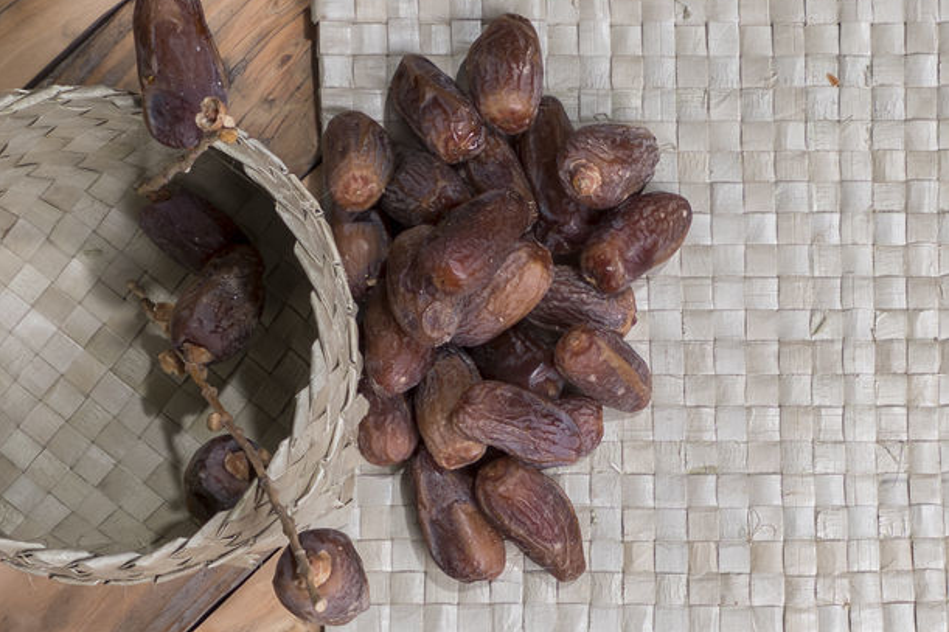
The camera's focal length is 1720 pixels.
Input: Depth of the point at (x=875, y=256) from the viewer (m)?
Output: 0.433
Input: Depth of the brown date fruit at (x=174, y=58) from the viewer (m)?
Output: 0.368
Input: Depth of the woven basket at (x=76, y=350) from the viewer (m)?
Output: 0.412
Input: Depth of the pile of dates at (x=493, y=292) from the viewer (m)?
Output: 0.388
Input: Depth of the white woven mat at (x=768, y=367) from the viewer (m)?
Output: 0.431
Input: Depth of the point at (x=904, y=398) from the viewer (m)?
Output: 0.433
